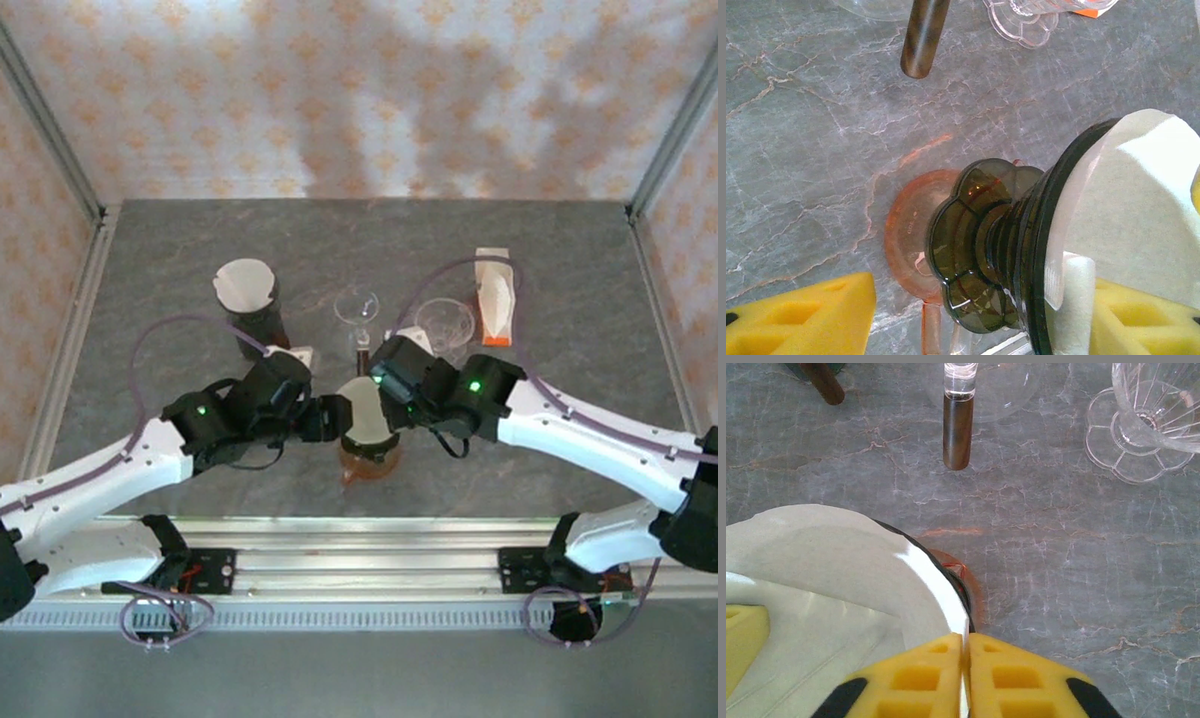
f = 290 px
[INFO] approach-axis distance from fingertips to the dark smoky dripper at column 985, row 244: 2.0 in
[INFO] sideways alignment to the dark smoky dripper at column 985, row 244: Right by 0.5 in
